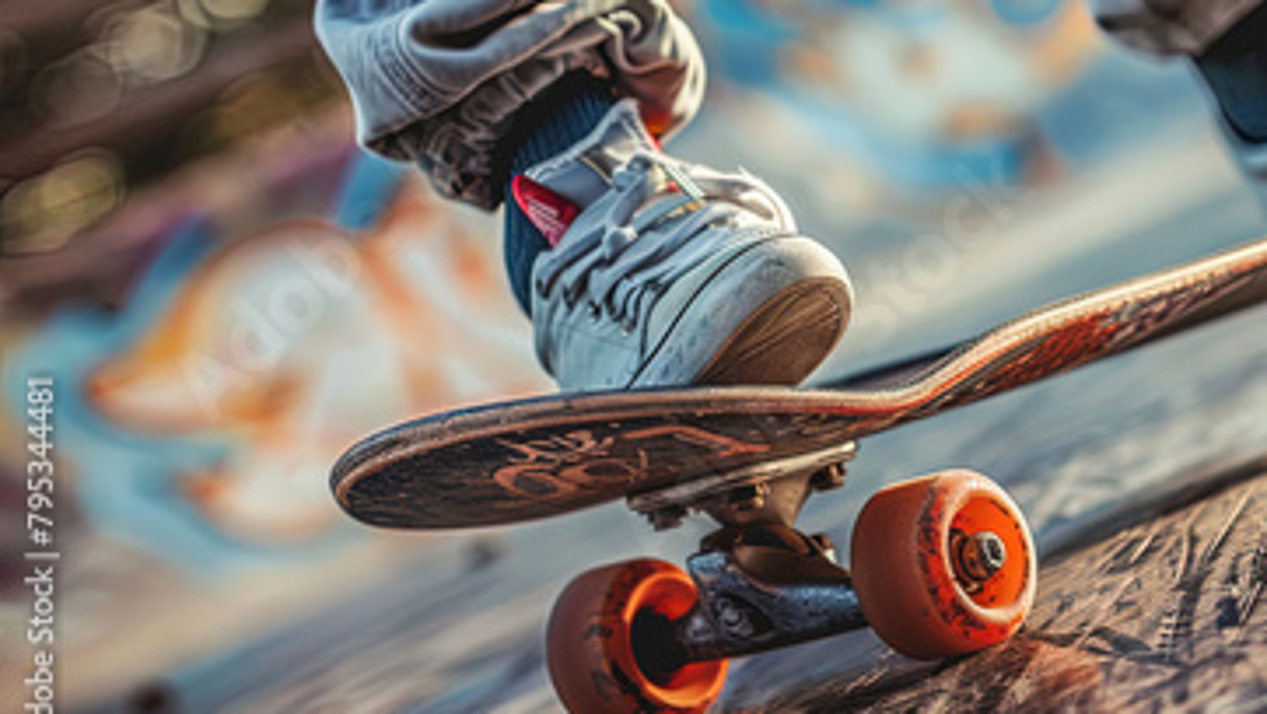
### Check whether the distance from the camera to the skateboard truck near (785, 586) is below 60 inches.
yep

### Identify the one closer to the camera: the orange wheel near (943, 565) or the ankle sock near (537, 148). Answer in a sentence.
Looking at the orange wheel near (943, 565) and the ankle sock near (537, 148), what sits nearer the lens is the orange wheel.

### For this image, determine the depth of pixel (610, 138). Answer in a sentence.
Seen from the camera, pixel (610, 138) lies at a depth of 36 inches.

### What's the range from the camera to pixel (768, 351)? Answer in a sentence.
Along the camera's viewing axis, pixel (768, 351) is 33 inches out.

### Depth estimate for pixel (1265, 50), please. Answer in a sentence.
Measured from the camera, pixel (1265, 50) is 45 inches away.

